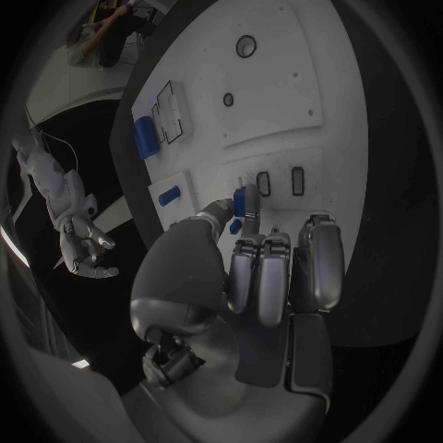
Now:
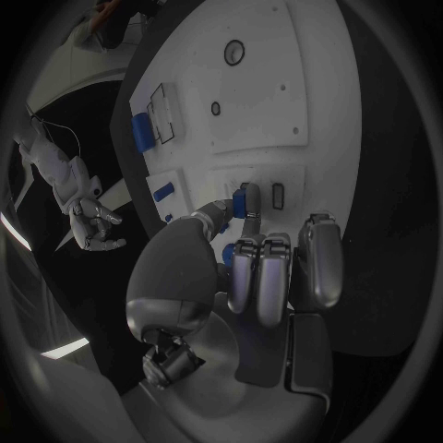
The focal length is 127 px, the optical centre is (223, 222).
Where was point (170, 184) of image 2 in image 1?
[175, 187]
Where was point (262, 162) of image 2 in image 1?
[278, 150]
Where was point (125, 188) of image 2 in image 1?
[124, 206]
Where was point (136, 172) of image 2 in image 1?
[136, 184]
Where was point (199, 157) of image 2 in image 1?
[209, 154]
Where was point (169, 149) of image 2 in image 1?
[174, 152]
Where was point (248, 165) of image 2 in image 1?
[264, 154]
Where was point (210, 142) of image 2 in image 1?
[223, 134]
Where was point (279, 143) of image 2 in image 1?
[295, 126]
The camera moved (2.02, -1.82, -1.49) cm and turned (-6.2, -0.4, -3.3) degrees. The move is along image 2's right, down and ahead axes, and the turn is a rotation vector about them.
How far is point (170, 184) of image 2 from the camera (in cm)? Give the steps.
In image 1: (175, 187)
Lens distortion: too large to triangulate
Depth ~ 21.2 cm
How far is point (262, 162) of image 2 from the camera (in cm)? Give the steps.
In image 1: (278, 150)
Lens distortion: too large to triangulate
Depth ~ 12.1 cm
